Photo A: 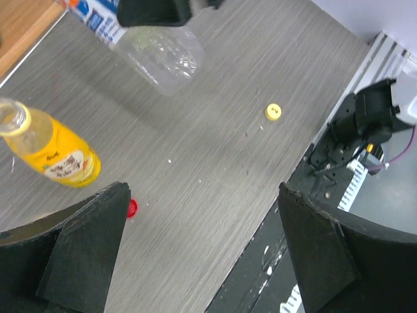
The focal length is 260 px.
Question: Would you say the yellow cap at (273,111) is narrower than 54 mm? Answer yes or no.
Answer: Yes.

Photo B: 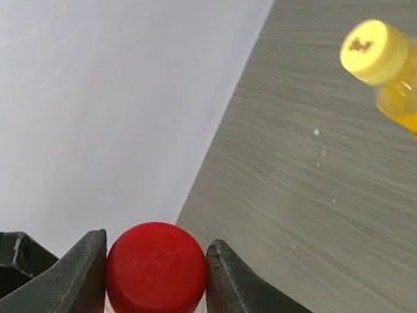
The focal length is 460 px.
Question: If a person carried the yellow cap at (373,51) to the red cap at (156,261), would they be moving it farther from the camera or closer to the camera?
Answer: Closer.

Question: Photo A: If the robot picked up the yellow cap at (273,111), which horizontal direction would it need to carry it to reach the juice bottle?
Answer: Left.

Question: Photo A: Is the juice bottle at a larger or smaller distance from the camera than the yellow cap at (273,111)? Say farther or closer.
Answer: Closer.

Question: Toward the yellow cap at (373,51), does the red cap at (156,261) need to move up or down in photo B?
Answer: Up.

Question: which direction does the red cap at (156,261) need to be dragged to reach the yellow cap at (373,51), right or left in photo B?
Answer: Right.

